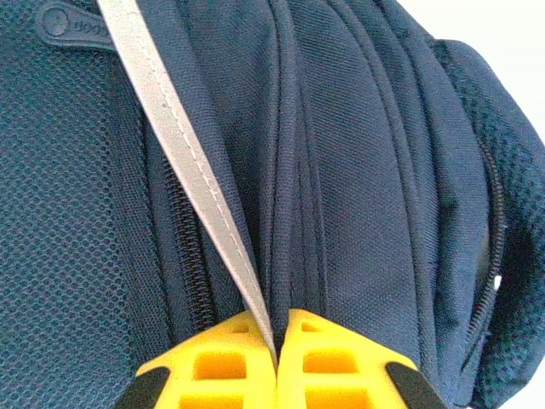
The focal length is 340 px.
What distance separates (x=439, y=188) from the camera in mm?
115

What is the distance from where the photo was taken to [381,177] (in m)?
0.11

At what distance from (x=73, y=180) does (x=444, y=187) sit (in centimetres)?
12.1

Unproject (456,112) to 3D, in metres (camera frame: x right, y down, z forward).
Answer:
(0.067, -0.033, 0.120)

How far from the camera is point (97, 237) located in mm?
100

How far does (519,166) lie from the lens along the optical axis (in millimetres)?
120

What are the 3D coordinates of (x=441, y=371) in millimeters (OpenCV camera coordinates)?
(58, 58, 114)

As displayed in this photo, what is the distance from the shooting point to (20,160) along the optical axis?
3.94 inches

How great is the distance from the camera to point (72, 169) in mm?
103

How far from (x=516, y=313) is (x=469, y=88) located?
0.292ft

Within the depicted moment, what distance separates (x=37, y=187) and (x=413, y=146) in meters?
0.12

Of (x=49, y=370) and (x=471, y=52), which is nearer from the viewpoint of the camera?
(x=49, y=370)

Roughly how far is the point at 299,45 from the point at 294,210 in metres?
0.06

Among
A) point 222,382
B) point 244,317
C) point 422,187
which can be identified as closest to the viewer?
point 222,382

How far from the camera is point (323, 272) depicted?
98mm

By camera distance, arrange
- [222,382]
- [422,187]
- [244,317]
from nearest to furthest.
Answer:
[222,382] < [244,317] < [422,187]

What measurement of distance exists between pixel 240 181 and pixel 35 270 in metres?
0.07

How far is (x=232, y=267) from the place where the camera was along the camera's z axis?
0.08 m

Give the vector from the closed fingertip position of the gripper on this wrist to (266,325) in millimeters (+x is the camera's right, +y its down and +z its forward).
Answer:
(-3, -7, -16)

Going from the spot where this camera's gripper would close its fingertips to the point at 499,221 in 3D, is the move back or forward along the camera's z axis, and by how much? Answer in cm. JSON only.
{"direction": "forward", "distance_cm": 3.0}

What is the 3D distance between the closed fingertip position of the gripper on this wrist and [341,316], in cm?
1.9

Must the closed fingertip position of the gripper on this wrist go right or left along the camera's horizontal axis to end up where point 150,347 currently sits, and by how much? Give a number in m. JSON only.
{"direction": "left", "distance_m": 0.038}

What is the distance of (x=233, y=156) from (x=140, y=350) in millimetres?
63

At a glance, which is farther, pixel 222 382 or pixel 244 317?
pixel 244 317

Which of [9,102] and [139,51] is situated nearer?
[139,51]

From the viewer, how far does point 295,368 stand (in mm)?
63

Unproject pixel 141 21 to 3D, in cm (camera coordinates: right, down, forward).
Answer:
(-3.0, -4.1, 7.5)
